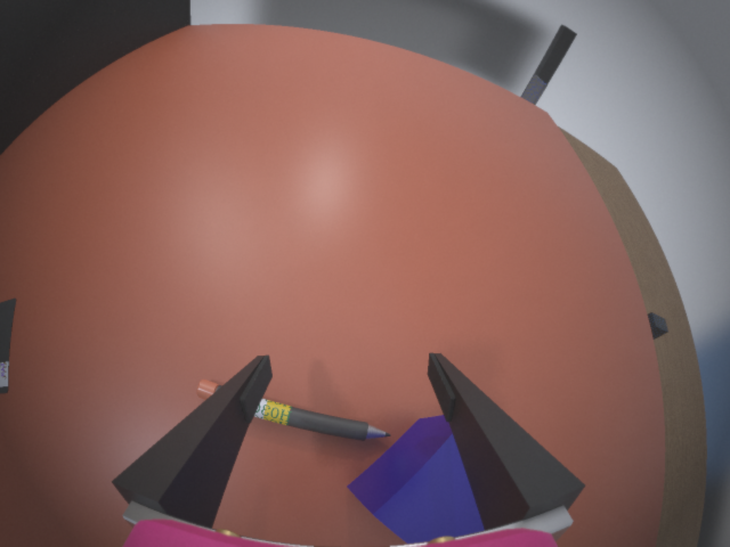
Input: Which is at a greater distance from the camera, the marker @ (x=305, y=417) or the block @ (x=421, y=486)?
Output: The marker.
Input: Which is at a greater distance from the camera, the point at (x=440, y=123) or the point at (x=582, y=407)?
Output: The point at (x=440, y=123).
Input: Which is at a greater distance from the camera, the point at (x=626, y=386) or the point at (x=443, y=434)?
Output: The point at (x=626, y=386).
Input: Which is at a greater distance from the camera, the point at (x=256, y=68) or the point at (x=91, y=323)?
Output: The point at (x=256, y=68).
